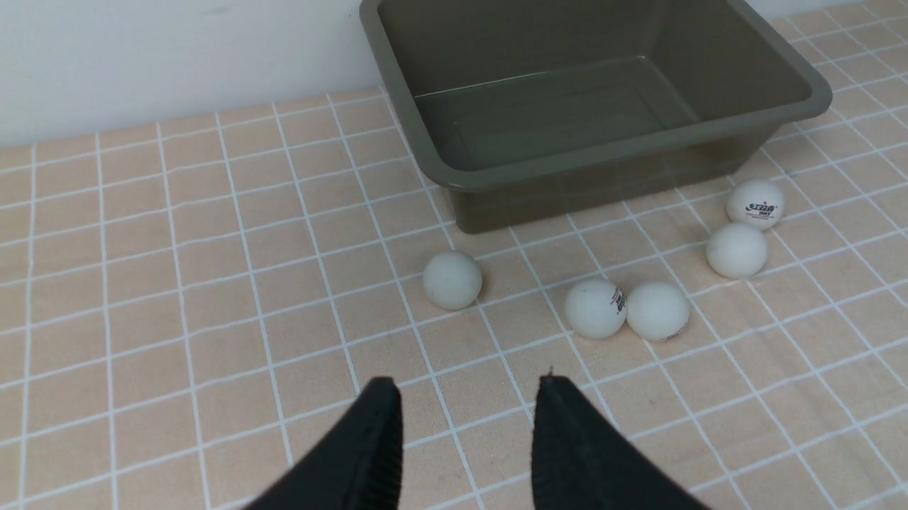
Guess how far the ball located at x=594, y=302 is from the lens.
roughly 16.0in
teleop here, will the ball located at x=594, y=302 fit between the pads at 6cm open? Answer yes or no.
yes
